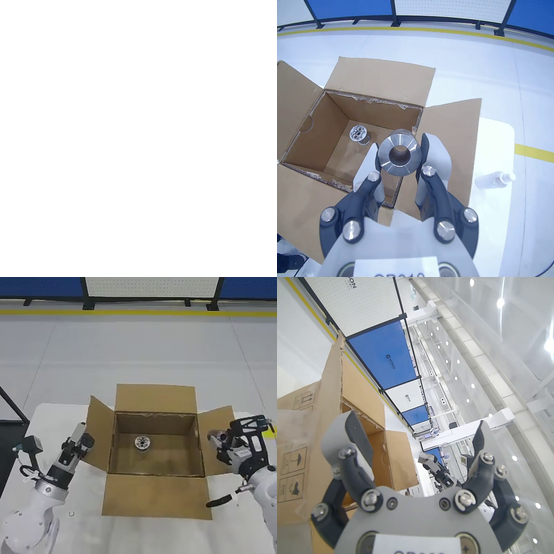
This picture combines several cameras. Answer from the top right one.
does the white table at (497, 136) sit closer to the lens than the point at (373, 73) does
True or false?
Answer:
false
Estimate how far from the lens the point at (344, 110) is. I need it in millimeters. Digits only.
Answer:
425
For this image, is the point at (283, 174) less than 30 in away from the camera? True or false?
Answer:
true
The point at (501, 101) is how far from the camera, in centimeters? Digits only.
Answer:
130.9
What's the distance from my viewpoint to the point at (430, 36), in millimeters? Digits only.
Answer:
1783
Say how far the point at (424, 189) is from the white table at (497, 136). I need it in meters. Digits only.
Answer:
0.459
